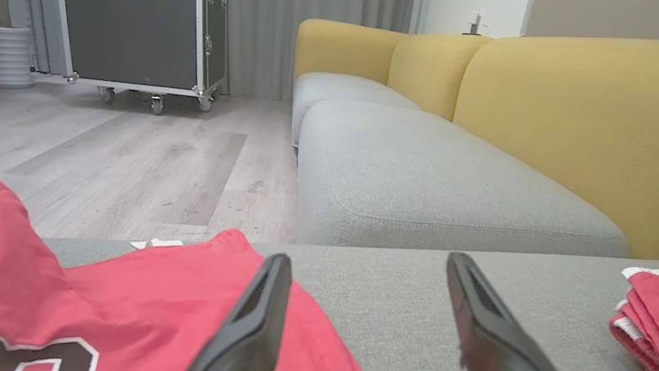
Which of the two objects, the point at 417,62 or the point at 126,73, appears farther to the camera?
the point at 126,73

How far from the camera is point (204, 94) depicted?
8.134 feet

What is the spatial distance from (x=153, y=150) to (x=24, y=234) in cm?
168.1

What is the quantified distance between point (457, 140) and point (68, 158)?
145.1cm

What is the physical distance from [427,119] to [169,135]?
1.335 m

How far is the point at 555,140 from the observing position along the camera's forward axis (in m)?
0.970

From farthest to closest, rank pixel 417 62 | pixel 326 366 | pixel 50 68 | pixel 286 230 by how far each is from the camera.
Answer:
pixel 50 68 > pixel 417 62 > pixel 286 230 > pixel 326 366

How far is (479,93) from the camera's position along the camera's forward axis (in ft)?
4.702

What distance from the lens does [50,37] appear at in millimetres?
3097

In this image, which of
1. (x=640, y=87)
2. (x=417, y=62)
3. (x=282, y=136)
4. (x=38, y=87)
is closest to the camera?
(x=640, y=87)

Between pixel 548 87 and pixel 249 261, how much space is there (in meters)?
1.004

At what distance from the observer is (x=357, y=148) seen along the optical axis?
0.860m

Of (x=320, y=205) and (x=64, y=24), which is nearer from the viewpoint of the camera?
(x=320, y=205)

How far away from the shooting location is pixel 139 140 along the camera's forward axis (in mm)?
1950

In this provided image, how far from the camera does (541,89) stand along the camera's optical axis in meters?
1.066

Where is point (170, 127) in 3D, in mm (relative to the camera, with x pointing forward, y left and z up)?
(2249, 836, 298)

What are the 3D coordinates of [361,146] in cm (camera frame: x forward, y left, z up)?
(87.0, -7.1, 8.1)

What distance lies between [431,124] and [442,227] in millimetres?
723

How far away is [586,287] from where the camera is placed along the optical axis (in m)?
0.359

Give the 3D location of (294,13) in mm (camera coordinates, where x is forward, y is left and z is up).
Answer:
(3376, 269, 1352)

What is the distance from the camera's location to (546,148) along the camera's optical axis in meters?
0.998

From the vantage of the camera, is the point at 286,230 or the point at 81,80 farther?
the point at 81,80

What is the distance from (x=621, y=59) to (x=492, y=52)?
0.609 meters
